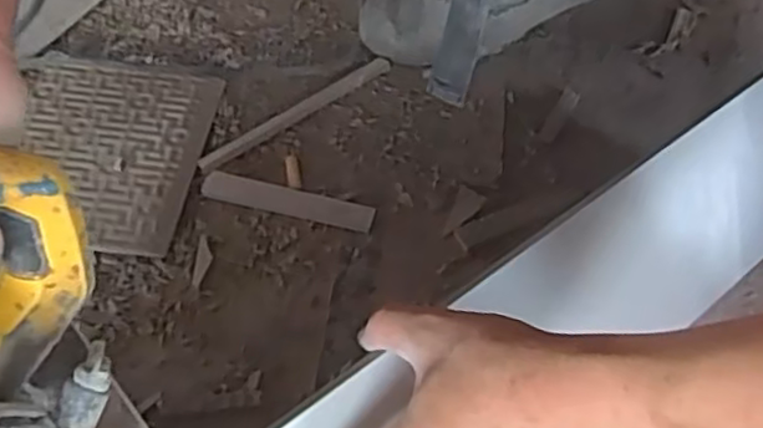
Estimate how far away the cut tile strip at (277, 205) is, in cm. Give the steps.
Edge pixels: (202, 182), (373, 221)
Physical size: about 12.4 cm
Size in pixels = sqrt((373 - 202)^2 + (221 - 182)^2) = 175 px
Focal length: about 780 px
Depth = focal length * physical size / size in pixels = 780 * 12.4 / 175 = 55.3 cm
